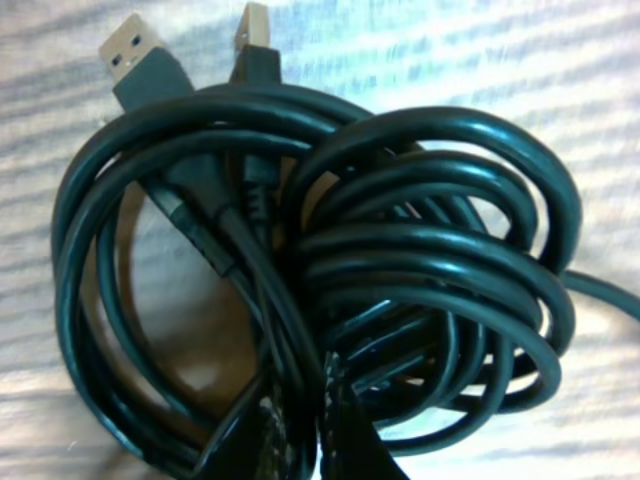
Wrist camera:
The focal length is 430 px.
Between pixel (494, 322) and pixel (610, 128), the one more in the foreground is pixel (494, 322).
Straight-line distance, pixel (84, 324) to pixel (227, 371): 0.037 m.
Pixel (398, 415) and pixel (431, 392) sit about 0.010 m from each other.
The range from the camera to pixel (84, 324) is 0.104 m.
